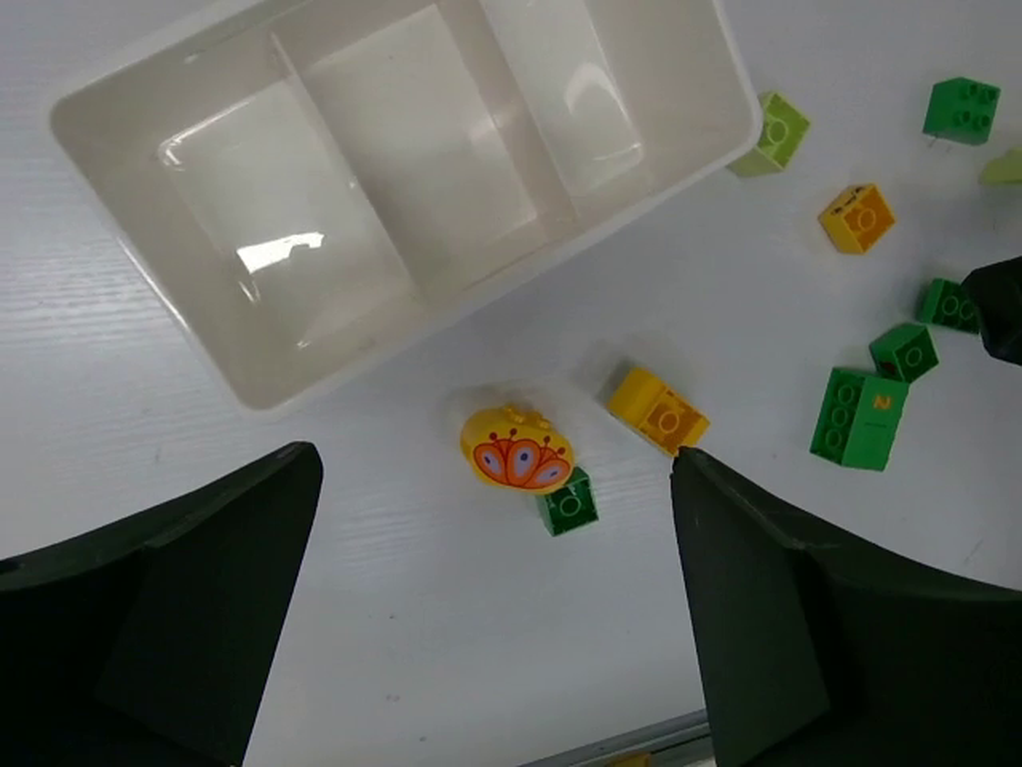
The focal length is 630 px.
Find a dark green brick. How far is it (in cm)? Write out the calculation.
Position in the image: (946, 307)
Opposite edges: (947, 326), (957, 284)
Size in pixels = √((957 − 947)² + (326 − 284)²) = 43 px
True size ≈ 2.9 cm
Distance from the camera = focal length × true size / size in pixels = 630 × 2.9 / 43 = 42.5 cm
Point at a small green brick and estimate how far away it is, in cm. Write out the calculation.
Position in the image: (566, 510)
Opposite edges: (540, 512), (592, 492)
Size in pixels = √((592 − 540)² + (512 − 492)²) = 56 px
True size ≈ 3.5 cm
Distance from the camera = focal length × true size / size in pixels = 630 × 3.5 / 56 = 39.4 cm
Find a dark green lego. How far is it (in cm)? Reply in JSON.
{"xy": [963, 104], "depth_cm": 39.9}
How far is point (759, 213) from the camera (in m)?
0.399
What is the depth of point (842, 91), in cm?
39.5
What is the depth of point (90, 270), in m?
0.310
